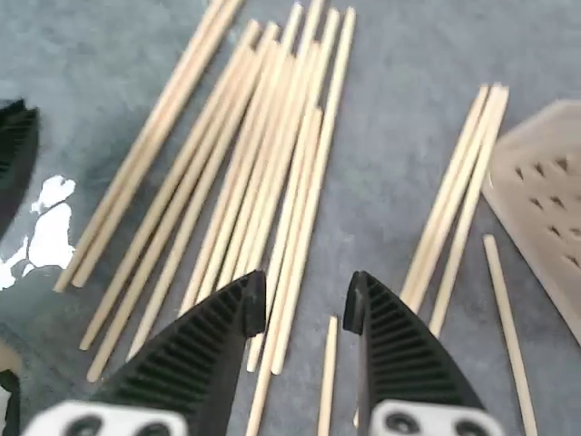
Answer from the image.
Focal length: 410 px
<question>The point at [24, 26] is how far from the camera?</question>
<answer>21.7 centimeters</answer>
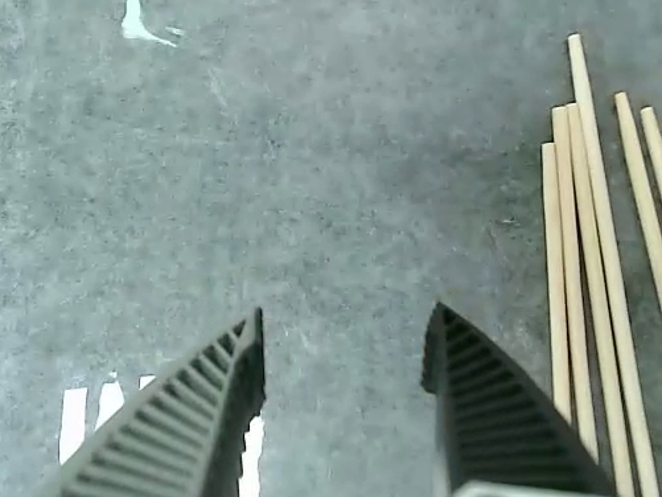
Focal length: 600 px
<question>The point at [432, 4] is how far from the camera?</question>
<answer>23.9 centimeters</answer>
